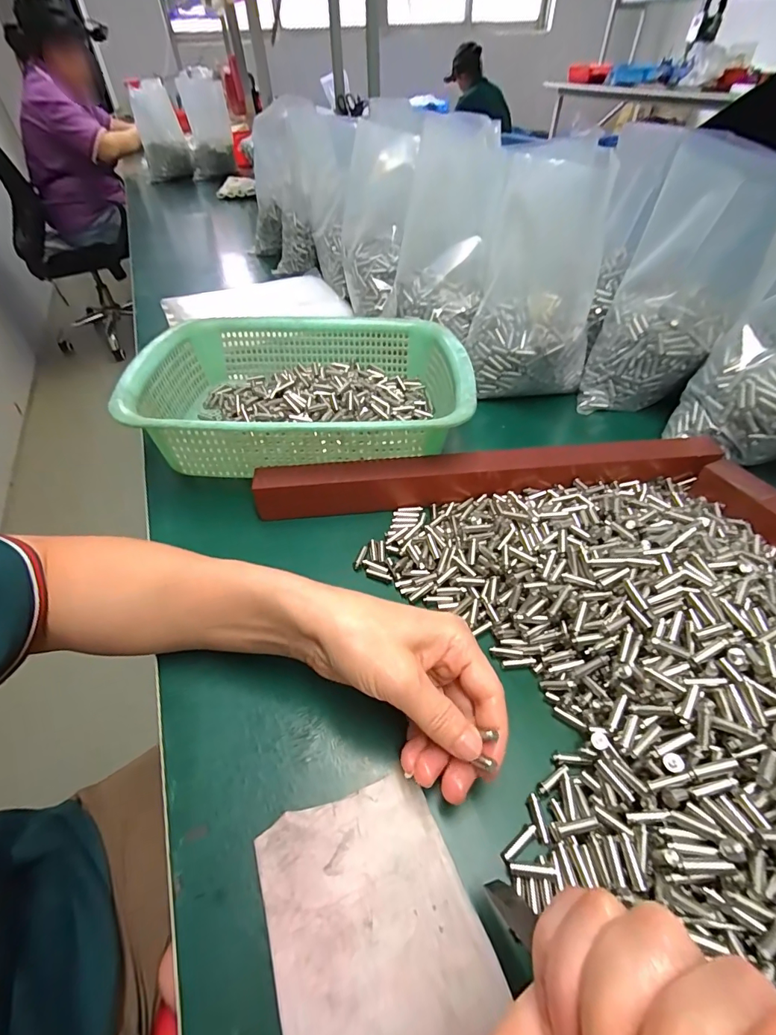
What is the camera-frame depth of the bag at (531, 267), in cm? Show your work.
Edge pixels: (561, 139), (518, 396)
Physical span parallel to the image plane ≈ 27.2 cm
Span in the image = √((561 - 518)² + (396 - 139)²) = 261 px
Focal length ≈ 440 px
Depth = focal length × physical span / span in the image = 440 × 27.2 / 261 = 45.9 cm
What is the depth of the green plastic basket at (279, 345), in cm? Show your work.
Edge pixels: (108, 405), (477, 391)
Physical span parallel to the image plane ≈ 36.0 cm
Span in the image = √((477 - 108)² + (405 - 391)²) = 369 px
Depth = focal length × physical span / span in the image = 440 × 36.0 / 369 = 42.9 cm
